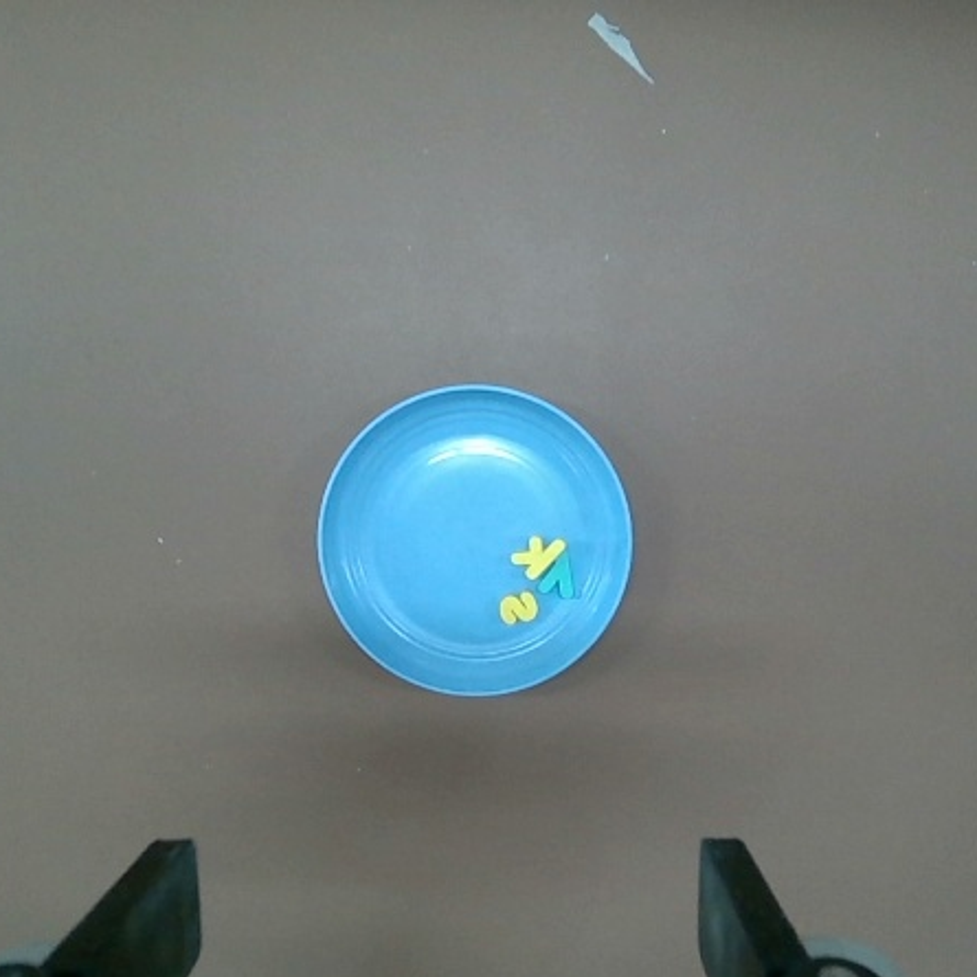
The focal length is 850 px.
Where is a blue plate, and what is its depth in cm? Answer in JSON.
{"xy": [477, 538], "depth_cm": 55.2}
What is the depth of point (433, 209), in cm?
53.5
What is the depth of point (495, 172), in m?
0.53
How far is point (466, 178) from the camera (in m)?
0.53
